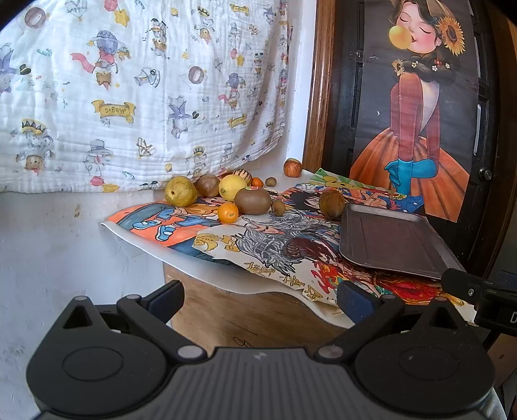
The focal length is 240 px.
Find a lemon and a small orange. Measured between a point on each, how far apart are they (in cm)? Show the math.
Lemon: pixel (230, 184), depth ≈ 44.8 cm
Small orange: pixel (226, 212), depth ≈ 35.1 cm
Offset in the image plane ≈ 5.7 cm
Depth offset = 44.8 - 35.1 = 9.7 cm
Total distance = √(offset in the image plane² + depth offset²) = √(5.7² + 9.7²) = 11.3 cm
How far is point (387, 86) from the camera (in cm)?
81.9
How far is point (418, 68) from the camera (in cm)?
71.8
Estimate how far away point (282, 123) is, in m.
0.719
